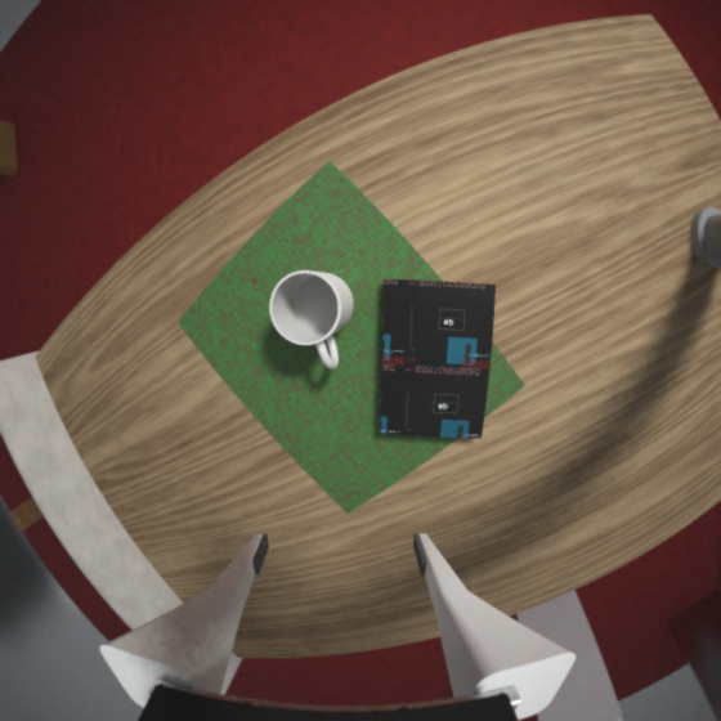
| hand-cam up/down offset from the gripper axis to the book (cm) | up by 5.8 |
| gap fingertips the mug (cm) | 33.2 |
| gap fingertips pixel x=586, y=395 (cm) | 41.3 |
